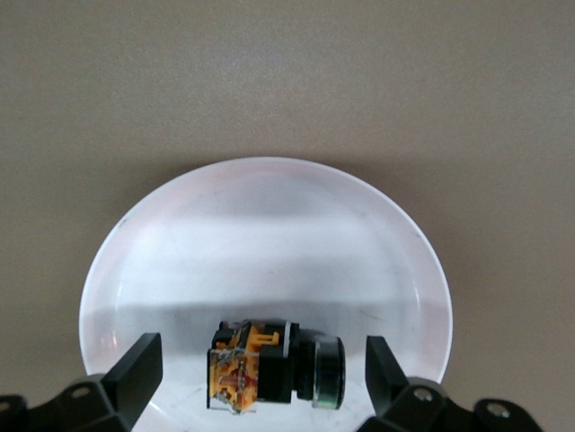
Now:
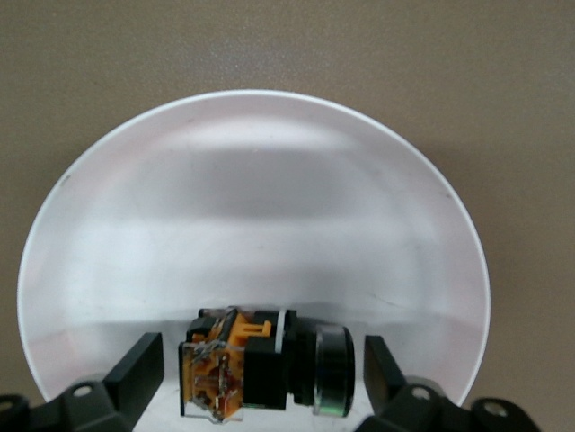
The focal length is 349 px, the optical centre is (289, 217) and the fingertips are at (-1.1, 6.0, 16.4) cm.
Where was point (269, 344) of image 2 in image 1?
[278, 351]
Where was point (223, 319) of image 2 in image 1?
[239, 330]
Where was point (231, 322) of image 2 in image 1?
[247, 333]
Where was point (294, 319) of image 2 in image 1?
[297, 330]
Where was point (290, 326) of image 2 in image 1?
[294, 336]
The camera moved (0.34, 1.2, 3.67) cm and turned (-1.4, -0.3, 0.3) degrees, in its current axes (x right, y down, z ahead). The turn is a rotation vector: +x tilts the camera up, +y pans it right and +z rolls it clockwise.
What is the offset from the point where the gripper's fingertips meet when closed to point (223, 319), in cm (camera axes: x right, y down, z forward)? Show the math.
Same point in image 1: (239, 330)
Lens distortion: small
Corrected for the turn = (239, 330) rotated by (1.4, 0.3, -0.3) degrees = (242, 321)
Disparity in x = 242 − 223 = 19 px
Pixels from centre = 242 − 289 = -47 px
Depth = (focal length × move right − pixels from centre × move ahead) / disparity = (349 × 0.34 − (-47) × 3.67) / 19 = (118.66 − (-172.49)) / 19 = 291.15 / 19 = 15.3 cm
Right of the camera = (x − centre x) × depth / focal length = (223 − 289) × 15.3 / 349 = -2.9 cm
Down from the camera = (y − centre y) × depth / focal length = (319 − 217) × 15.3 / 349 = 4.5 cm
Offset = (right, down, depth) − fingertips = (-2.9, 4.5, 15.3) − (-1.1, 6.0, 16.4) = (-1.8, -1.5, -1.1) cm
If I closed now, would that point be between the fingertips? maybe
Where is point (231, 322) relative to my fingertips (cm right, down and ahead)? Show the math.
Same point in image 1: (247, 333)
Lens distortion: small
Corrected for the turn = (247, 333) rotated by (1.4, 0.3, -0.3) degrees = (250, 324)
Disparity in x = 250 − 231 = 19 px
Pixels from centre = 250 − 289 = -39 px
Depth = (focal length × move right − pixels from centre × move ahead) / disparity = (349 × 0.34 − (-39) × 3.67) / 19 = (118.66 − (-143.13)) / 19 = 261.79 / 19 = 13.8 cm
Right of the camera = (x − centre x) × depth / focal length = (231 − 289) × 13.8 / 349 = -2.3 cm
Down from the camera = (y − centre y) × depth / focal length = (322 − 217) × 13.8 / 349 = 4.2 cm
Offset = (right, down, depth) − fingertips = (-2.3, 4.2, 13.8) − (-1.1, 6.0, 16.4) = (-1.2, -1.8, -2.6) cm
If I closed now, would that point be between the fingertips? no
